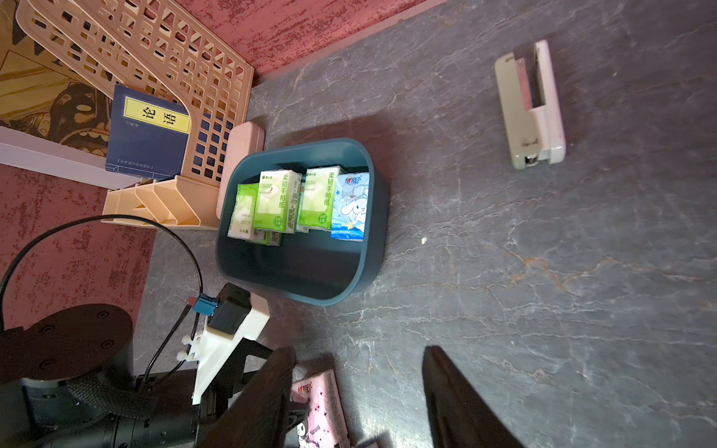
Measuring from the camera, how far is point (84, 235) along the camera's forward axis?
1.824 ft

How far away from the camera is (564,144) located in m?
0.20

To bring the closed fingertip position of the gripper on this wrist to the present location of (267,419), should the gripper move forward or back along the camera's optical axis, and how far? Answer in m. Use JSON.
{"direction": "back", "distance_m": 0.020}

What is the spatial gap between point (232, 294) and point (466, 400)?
8.45 inches

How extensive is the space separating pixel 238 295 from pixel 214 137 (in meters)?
0.33

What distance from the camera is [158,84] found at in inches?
17.49

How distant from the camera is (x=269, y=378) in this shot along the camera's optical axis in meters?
0.08

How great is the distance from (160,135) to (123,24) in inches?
5.84

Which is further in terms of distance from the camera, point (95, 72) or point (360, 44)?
point (95, 72)

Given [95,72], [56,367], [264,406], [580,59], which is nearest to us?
[264,406]

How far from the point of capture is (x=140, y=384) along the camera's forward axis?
225 millimetres

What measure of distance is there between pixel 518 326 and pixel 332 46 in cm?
45.2

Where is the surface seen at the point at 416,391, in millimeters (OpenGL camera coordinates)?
(62, -158, -246)

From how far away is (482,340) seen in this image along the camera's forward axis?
22.6 centimetres

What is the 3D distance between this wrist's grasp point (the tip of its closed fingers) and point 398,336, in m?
0.19

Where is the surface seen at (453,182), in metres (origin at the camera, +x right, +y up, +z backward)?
(0.105, 0.036, -0.265)

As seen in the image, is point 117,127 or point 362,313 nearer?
point 362,313

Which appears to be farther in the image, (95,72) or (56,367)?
(95,72)

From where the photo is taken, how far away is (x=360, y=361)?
0.28 m

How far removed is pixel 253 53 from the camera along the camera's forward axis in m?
0.48

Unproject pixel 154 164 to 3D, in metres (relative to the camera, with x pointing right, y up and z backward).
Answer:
(-0.346, 0.089, -0.436)

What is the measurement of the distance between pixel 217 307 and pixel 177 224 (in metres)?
0.33

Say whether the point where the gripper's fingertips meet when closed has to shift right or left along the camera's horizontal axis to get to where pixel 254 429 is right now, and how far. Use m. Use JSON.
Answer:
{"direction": "left", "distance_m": 0.027}

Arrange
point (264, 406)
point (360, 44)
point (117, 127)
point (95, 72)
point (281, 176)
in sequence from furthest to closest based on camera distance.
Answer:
point (95, 72), point (117, 127), point (360, 44), point (281, 176), point (264, 406)

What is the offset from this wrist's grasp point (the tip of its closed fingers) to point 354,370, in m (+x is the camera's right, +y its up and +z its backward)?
(0.000, -0.108, -0.188)

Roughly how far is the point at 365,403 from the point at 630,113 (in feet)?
1.13

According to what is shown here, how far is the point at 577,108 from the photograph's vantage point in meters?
0.22
